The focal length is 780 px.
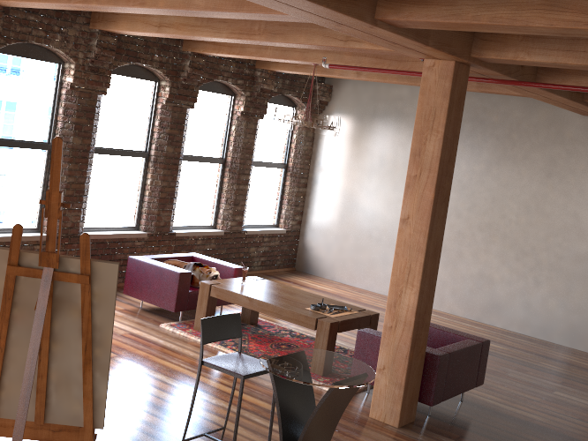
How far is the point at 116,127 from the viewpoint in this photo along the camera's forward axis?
9.96 meters

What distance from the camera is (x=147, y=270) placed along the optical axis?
8.99 metres

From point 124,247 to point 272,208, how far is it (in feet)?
10.1

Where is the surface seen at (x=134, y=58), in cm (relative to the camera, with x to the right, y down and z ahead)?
(-196, -200, 967)

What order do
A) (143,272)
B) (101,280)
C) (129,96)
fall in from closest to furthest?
1. (101,280)
2. (143,272)
3. (129,96)

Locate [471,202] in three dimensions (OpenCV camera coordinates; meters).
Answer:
(2.57, -0.26, 11.18)

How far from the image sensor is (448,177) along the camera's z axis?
650cm

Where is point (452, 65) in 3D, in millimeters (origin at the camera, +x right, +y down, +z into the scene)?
(1292, -1263, 6248)

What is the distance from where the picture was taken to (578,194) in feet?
33.6

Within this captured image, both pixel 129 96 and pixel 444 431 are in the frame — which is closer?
pixel 444 431

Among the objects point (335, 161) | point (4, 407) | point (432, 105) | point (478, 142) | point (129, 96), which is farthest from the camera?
point (335, 161)

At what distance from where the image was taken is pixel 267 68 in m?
11.3

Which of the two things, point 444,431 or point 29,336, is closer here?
point 29,336

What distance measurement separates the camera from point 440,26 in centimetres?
485

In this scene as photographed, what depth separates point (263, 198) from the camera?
12.5 m

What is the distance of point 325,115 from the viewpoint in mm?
8874

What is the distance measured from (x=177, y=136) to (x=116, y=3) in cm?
406

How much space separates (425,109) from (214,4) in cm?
192

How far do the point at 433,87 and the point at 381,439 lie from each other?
2869mm

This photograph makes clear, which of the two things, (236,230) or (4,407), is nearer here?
(4,407)

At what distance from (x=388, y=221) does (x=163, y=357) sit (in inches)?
210

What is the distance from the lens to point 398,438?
251 inches

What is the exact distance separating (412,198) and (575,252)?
4724 mm
